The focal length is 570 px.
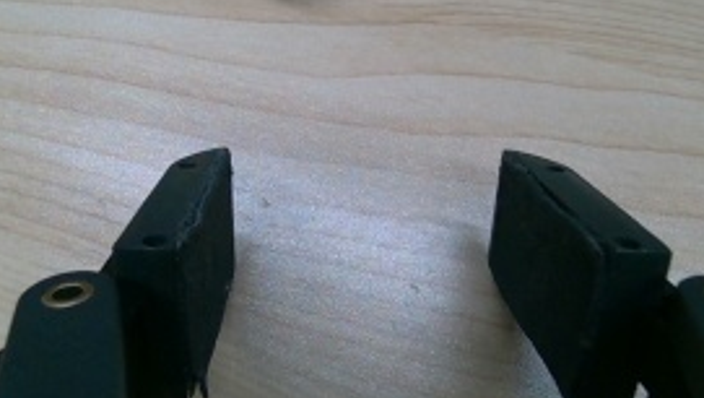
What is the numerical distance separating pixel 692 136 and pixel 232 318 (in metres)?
0.105

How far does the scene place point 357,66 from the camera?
0.131m

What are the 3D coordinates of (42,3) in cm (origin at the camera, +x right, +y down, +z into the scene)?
(-7.8, -4.9, 13.5)

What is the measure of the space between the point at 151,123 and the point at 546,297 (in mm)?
86

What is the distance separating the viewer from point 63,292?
0.210ft

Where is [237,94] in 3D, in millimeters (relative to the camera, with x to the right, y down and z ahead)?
(-26, -23, 125)

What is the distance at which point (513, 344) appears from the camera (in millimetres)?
103

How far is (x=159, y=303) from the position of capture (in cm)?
6.6

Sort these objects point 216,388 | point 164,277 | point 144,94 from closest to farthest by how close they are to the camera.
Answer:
point 164,277 → point 216,388 → point 144,94

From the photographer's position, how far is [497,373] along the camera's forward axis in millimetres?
101

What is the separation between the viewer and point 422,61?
0.133m

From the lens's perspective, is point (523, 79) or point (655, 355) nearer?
point (655, 355)

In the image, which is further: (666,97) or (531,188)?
(666,97)

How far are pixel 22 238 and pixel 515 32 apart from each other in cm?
11.9

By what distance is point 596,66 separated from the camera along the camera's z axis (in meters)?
0.135

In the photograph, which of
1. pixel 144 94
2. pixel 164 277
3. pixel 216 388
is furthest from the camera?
pixel 144 94

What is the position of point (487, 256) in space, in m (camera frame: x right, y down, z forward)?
(0.026, 0.011, 0.111)

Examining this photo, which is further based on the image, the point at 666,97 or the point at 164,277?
the point at 666,97

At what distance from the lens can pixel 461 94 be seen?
129 mm

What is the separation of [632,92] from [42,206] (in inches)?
5.15

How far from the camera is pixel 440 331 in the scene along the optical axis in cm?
10.3

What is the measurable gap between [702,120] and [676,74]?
13mm
